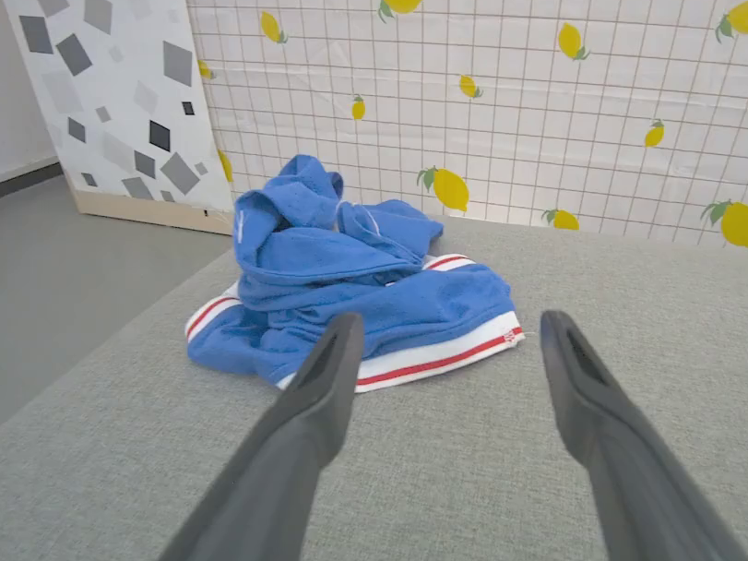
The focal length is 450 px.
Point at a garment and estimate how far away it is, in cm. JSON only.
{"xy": [330, 254], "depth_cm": 24.8}
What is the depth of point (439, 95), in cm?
86.1
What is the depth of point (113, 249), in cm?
114.0
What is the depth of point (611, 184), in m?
0.870
